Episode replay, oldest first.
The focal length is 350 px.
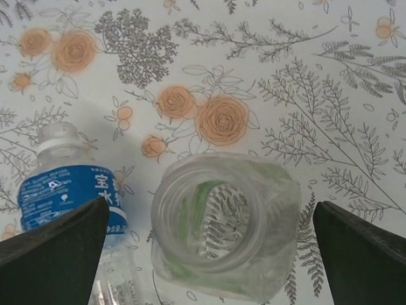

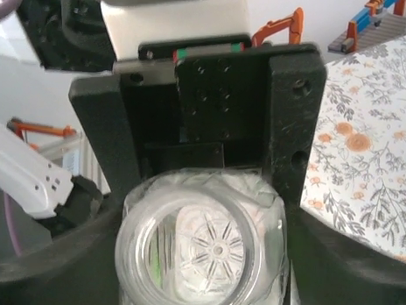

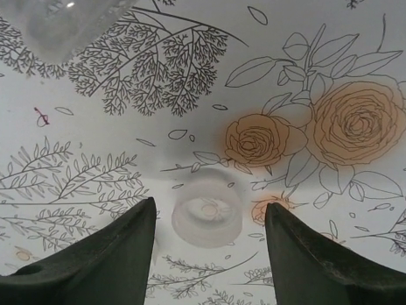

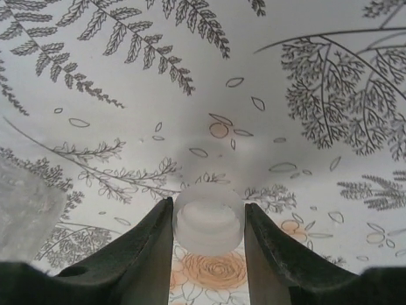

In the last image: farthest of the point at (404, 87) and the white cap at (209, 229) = The white cap at (209, 229)
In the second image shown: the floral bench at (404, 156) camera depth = 54 cm
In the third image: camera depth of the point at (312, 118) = 14 cm
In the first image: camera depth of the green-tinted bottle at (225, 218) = 25 cm
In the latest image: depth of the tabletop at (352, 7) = 11 cm
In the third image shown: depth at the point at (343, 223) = 17 cm
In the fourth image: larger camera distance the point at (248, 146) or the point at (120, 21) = The point at (248, 146)
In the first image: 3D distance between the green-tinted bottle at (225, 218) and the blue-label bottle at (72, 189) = 10 cm
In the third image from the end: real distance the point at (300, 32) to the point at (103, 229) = 74 cm
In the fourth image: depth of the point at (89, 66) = 13 cm
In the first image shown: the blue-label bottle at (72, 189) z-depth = 21 cm
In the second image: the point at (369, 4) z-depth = 74 cm
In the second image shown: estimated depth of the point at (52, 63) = 24 cm
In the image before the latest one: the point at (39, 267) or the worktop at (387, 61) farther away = The worktop at (387, 61)
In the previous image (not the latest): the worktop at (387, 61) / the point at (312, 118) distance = 3 cm
